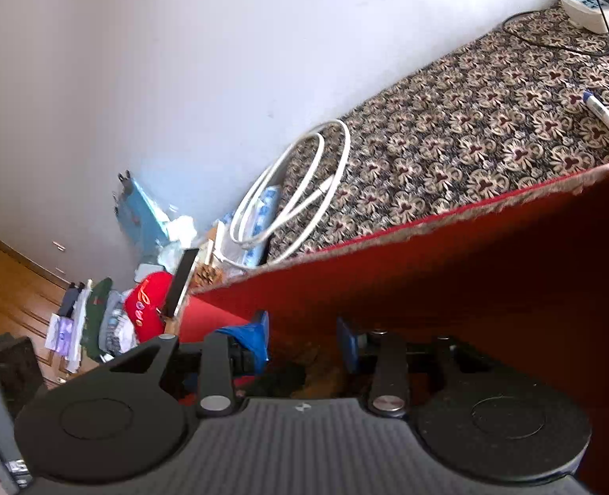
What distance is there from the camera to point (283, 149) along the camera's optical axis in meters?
0.568

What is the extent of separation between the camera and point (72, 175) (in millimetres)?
698

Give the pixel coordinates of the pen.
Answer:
[601,110]

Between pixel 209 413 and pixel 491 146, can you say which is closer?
pixel 209 413

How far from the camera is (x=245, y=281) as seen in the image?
0.170 metres

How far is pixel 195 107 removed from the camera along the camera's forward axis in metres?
0.501

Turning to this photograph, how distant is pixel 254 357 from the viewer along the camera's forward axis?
3.76 inches

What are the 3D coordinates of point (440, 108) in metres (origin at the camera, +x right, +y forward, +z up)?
(0.164, 0.298, 0.167)

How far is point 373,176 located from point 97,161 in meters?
0.738

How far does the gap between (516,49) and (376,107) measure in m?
0.239

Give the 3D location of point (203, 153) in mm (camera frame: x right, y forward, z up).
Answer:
(-223, 599, 206)

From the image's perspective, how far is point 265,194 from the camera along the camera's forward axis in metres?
0.558

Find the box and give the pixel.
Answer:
(463, 272)

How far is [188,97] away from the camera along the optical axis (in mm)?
483

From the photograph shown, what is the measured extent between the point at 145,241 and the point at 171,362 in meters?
0.780

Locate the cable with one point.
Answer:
(297, 193)

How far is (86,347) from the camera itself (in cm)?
58.1

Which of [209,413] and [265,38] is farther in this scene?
[265,38]

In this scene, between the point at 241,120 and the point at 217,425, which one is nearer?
the point at 217,425

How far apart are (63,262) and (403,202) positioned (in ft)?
6.360

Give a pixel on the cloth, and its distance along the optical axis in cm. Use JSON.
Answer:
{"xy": [463, 126], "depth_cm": 26.3}
